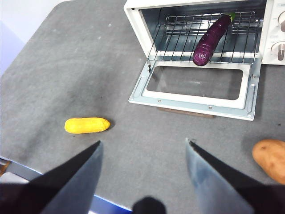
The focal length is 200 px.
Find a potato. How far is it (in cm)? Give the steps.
Location: (270, 158)
Edges: (268, 139), (268, 176)
Apparent size = 176 − 139 = 37 px
Actual size ≈ 6.4 cm
Depth = focal length × actual size ÷ apparent size = 200 × 6.4 ÷ 37 = 34.6 cm
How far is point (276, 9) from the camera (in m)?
0.343
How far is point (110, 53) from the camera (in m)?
0.695
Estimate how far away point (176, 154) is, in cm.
45.1
